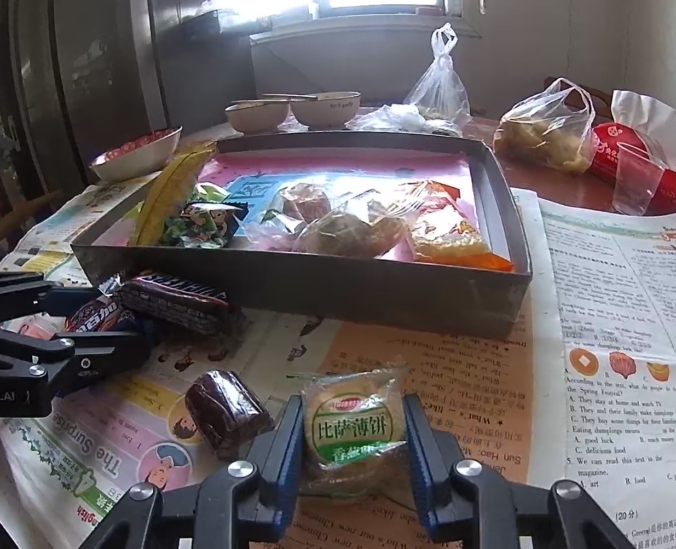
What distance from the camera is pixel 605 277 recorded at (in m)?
0.184

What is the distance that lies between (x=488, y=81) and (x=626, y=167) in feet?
3.474

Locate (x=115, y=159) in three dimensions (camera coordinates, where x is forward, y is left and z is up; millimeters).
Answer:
(401, 330, 183)

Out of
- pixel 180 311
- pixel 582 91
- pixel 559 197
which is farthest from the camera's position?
pixel 582 91

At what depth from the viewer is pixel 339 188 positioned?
10.86 inches

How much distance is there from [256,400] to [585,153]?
46.2cm

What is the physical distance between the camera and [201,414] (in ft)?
0.350

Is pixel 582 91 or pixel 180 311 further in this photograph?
pixel 582 91

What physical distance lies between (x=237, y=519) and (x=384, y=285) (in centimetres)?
11.1

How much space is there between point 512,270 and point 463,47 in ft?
4.223

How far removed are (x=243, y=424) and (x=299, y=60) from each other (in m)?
1.462

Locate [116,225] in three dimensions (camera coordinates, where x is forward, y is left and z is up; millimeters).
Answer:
(245, 192, 48)

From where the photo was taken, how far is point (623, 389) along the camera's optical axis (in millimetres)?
115

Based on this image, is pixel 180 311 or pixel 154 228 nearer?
pixel 180 311

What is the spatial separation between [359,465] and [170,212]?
0.680 feet

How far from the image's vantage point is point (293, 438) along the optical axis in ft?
0.290

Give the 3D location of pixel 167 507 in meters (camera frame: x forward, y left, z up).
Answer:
(0.059, 0.043, -0.054)

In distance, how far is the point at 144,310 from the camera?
0.494 ft

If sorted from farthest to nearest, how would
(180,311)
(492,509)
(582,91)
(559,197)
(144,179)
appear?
(144,179) > (582,91) > (559,197) > (180,311) > (492,509)

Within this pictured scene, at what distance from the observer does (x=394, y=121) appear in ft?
1.269

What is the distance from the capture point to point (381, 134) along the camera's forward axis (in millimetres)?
322

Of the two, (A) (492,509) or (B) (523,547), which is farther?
(B) (523,547)

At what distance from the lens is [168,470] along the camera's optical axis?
108 mm
